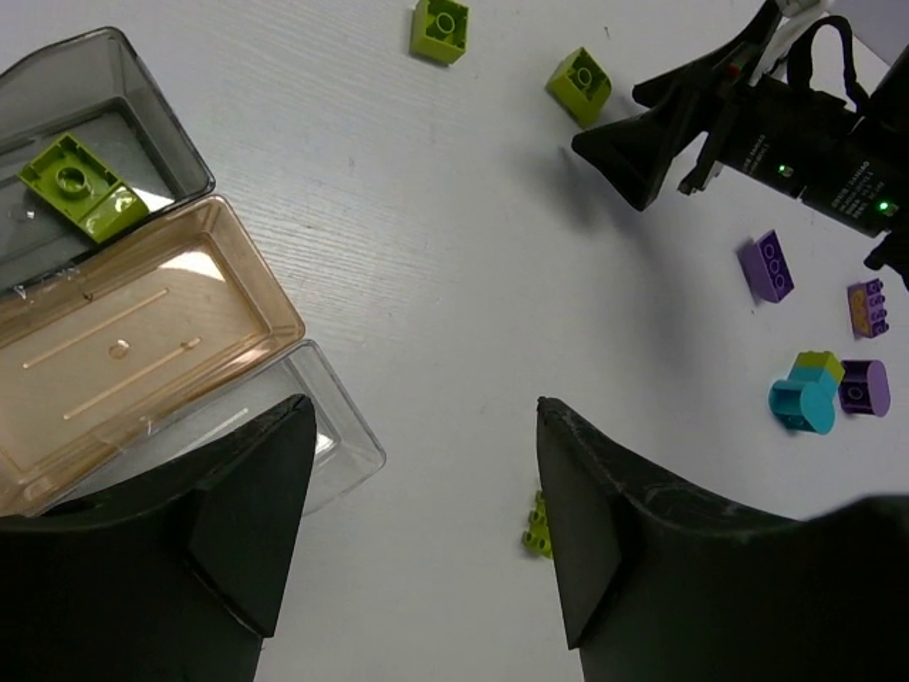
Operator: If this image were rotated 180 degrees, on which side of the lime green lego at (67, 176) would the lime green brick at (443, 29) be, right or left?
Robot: left
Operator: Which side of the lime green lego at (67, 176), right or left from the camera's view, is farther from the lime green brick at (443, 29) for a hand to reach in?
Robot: left
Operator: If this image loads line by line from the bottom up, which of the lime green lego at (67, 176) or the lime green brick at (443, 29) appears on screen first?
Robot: the lime green lego
